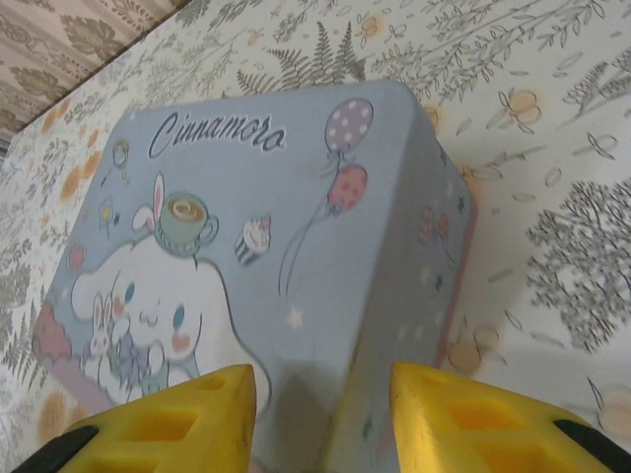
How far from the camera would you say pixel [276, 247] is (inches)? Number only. 4.1
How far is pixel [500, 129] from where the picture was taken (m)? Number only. 0.162
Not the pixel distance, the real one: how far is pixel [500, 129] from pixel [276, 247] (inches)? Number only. 4.6
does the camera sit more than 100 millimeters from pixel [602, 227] yes
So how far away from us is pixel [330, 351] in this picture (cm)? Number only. 8.5
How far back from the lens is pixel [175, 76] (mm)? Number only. 346
